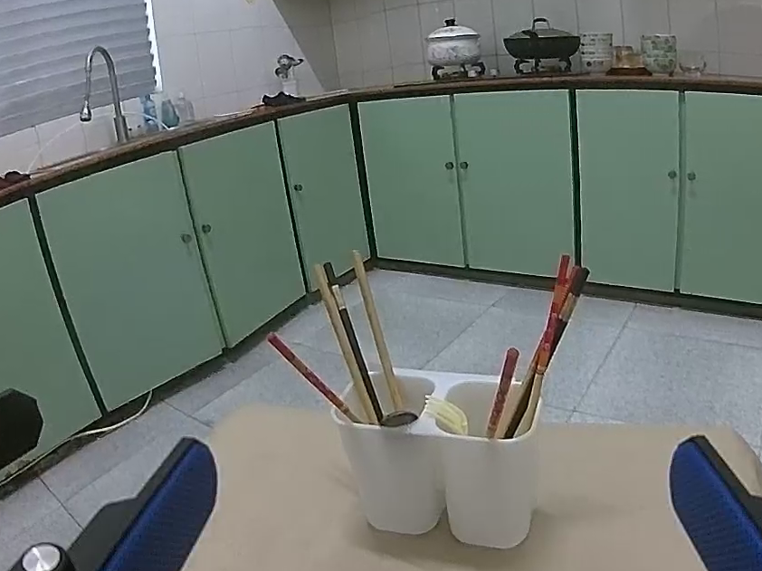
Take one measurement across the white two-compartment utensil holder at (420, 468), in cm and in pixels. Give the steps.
True span ~ 14.5 cm
Edge pixels: (344, 450), (538, 465)
Span in pixels = sqrt((538 - 344)**2 + (465 - 450)**2) = 195 px
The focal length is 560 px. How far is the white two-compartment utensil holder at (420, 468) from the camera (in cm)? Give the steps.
Depth = focal length * true span / span in pixels = 560 * 14.5 / 195 = 41.6 cm
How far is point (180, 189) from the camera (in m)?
1.54
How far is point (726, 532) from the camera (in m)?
0.09
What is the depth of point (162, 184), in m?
1.48
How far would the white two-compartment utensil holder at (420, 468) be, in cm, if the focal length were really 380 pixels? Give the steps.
Depth = focal length * true span / span in pixels = 380 * 14.5 / 195 = 28.3 cm
